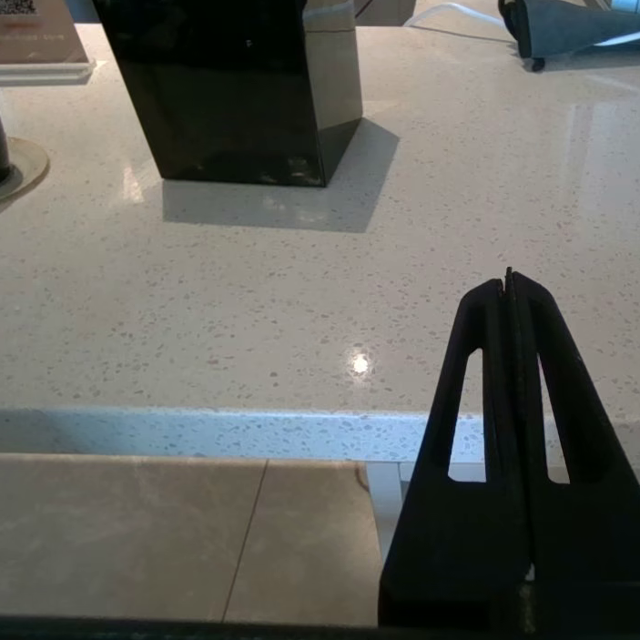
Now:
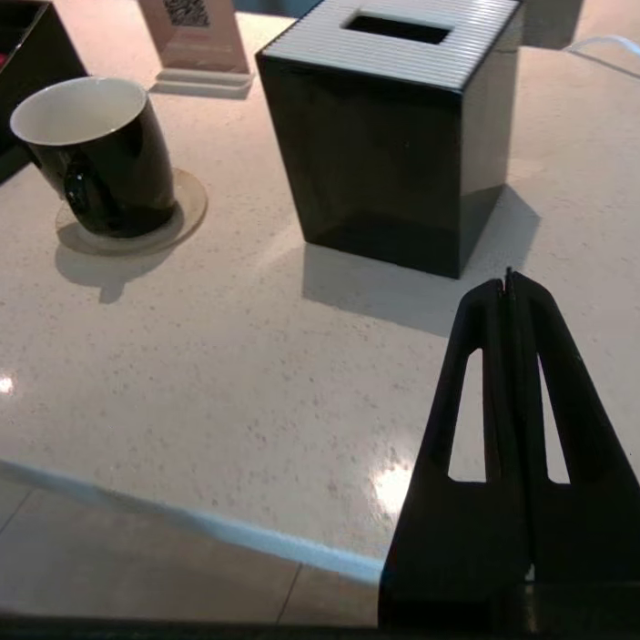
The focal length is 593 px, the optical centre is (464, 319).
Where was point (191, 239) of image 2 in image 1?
[32, 192]
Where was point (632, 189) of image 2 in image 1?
[482, 109]
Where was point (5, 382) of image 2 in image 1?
out of view
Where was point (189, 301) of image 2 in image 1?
[35, 240]
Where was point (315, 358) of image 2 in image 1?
[182, 264]
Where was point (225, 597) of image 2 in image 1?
out of view
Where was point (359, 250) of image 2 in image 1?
[220, 176]
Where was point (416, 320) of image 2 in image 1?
[286, 222]
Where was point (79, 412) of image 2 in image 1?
out of view
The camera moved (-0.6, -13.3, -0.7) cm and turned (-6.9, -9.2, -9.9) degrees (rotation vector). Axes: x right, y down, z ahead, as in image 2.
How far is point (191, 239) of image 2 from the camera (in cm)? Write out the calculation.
Same point in image 1: (32, 192)
Lens distortion: too large to triangulate
Estimated depth ≈ 47.0 cm
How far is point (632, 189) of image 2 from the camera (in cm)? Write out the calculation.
Same point in image 1: (482, 109)
Lens distortion: small
Corrected for the turn = (482, 109) rotated by (6.9, 9.2, 9.9) degrees = (627, 34)
Disparity in y = 34 − 189 = -155 px
Pixels from centre = 34 − 319 = -285 px
Depth = (focal length × move down − pixels from centre × move ahead) / disparity = (593 × (-13.3) − (-285) × (-0.7)) / (-155) = (-7886.9 − 199.5) / (-155) = -8086.4 / (-155) = 52.2 cm
